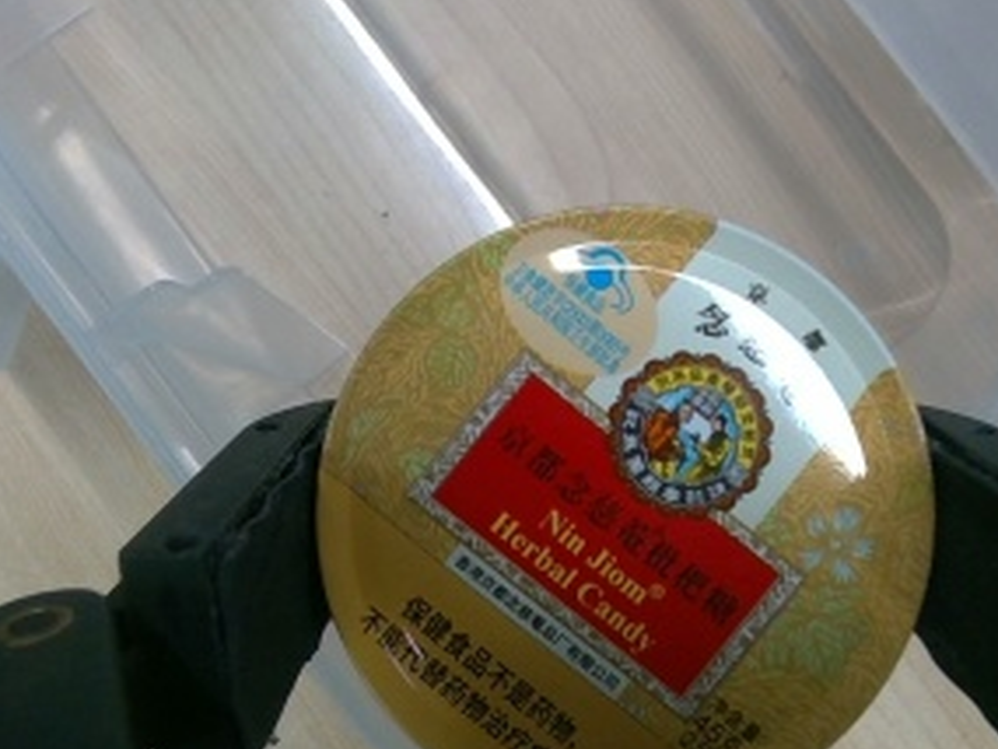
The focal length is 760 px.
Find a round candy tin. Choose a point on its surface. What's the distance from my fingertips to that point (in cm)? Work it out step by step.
Where the fingertips would meet: at (605, 442), depth: about 11.2 cm
Round candy tin: at (625, 484), depth: about 7.8 cm
Ahead = object depth - fingertip depth = 7.8 - 11.2 = -3.4 cm
Right of the fingertips: about -0.1 cm
Down from the fingertips: about 0.2 cm
Straight-line distance = sqrt(ahead^2 + right^2 + down^2) = sqrt((-3.4)^2 + (-0.1)^2 + 0.2^2) = 3.4 cm
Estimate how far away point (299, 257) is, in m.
0.210
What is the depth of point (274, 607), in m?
0.075
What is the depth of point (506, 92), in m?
0.216
